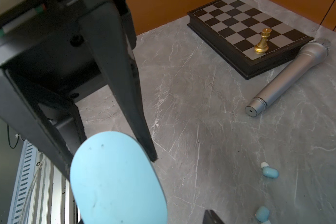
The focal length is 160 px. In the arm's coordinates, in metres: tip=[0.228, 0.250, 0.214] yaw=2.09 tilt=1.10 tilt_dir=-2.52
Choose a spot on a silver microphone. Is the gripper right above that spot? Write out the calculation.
Silver microphone: pixel (287, 72)
Spot straight below the gripper: (148, 217)
Offset right in the picture ≈ 0.264 m
Offset up in the picture ≈ 0.262 m
Picture right, in the arm's axes = (cos(yaw), sin(yaw)) = (cos(2.09), sin(2.09)) = (-0.496, 0.868)
Picture up, in the arm's axes = (-sin(yaw), cos(yaw)) = (-0.868, -0.496)
Move = offset right * picture right + offset up * picture up = 0.264 * (-0.496, 0.868) + 0.262 * (-0.868, -0.496) = (-0.358, 0.099) m
Goal = tip + move = (0.228, 0.250) + (-0.358, 0.099) = (-0.130, 0.349) m
Distance to move = sqrt((-0.358)^2 + 0.099^2) = 0.371 m
Lined up (within 0.02 m)? 0.371 >= 0.02, so no
